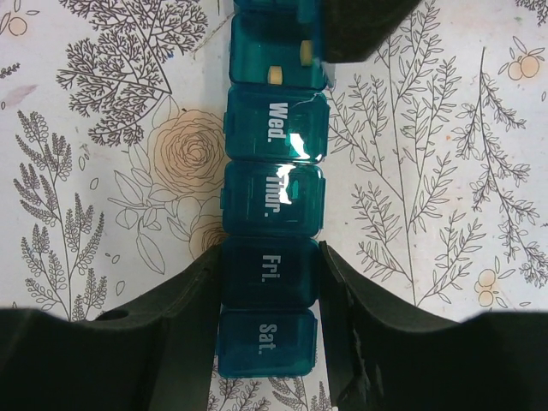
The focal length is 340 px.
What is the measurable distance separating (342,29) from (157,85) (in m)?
0.09

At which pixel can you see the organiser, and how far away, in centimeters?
[271,193], 12.9 centimeters

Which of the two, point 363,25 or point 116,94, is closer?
point 363,25

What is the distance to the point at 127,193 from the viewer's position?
0.486 ft

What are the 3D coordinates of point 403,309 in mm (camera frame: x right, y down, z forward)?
(31, 24, 79)

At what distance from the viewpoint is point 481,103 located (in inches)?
6.30

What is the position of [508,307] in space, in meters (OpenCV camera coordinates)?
(0.118, 0.050, 0.168)

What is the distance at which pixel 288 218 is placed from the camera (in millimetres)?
130

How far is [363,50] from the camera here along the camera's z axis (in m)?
0.10

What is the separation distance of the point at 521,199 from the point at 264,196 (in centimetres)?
13.2

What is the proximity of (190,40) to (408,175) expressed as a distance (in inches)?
4.58

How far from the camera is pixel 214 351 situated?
12.6 centimetres

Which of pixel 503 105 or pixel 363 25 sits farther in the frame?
pixel 503 105

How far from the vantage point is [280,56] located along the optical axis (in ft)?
0.42

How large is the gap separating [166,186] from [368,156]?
3.67 inches

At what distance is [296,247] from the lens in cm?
13.2

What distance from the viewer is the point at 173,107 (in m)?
0.15

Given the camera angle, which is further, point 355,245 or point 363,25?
point 355,245
